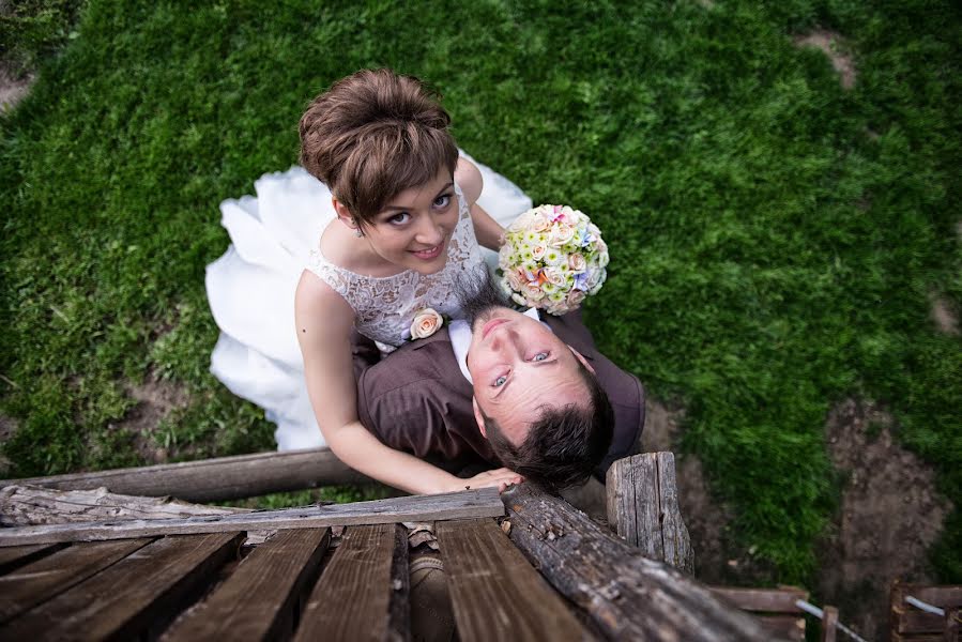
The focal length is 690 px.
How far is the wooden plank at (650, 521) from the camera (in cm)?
81.9
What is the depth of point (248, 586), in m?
0.59
